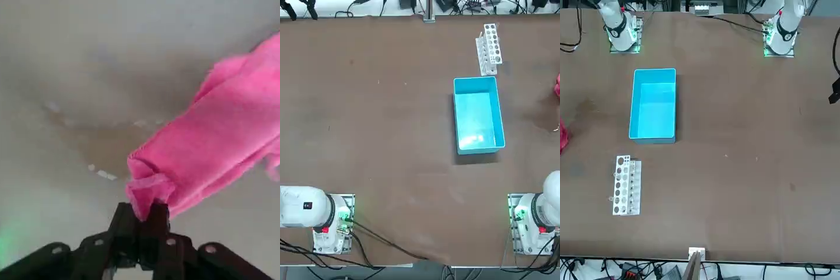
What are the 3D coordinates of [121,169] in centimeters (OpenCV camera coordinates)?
(-2.6, 4.2, 33.1)

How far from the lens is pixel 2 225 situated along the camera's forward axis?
439 mm

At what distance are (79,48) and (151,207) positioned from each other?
0.679 feet

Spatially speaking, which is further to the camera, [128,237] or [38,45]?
[38,45]

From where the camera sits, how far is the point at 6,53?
0.946 ft

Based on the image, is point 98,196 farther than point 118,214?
Yes

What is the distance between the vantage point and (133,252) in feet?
0.361

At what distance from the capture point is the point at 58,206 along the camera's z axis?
0.389 metres

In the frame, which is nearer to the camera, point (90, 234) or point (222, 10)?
point (222, 10)

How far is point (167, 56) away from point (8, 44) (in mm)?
186

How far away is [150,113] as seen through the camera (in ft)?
0.934

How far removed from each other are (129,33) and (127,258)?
0.218 meters

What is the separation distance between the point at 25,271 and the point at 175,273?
54 mm

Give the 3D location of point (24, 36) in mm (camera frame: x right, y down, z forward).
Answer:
(-130, -117, 274)

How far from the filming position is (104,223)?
386 millimetres

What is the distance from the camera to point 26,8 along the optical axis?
26.0 centimetres

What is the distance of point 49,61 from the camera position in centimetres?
28.1

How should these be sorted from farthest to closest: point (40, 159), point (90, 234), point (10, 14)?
1. point (90, 234)
2. point (40, 159)
3. point (10, 14)

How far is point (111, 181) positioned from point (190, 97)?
16.6 centimetres

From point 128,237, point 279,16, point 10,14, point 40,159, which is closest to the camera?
point 128,237

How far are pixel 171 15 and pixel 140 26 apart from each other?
3.3cm

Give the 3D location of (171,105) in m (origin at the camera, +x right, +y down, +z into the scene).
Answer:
(0.037, -0.041, 0.275)

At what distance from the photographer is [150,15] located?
237mm
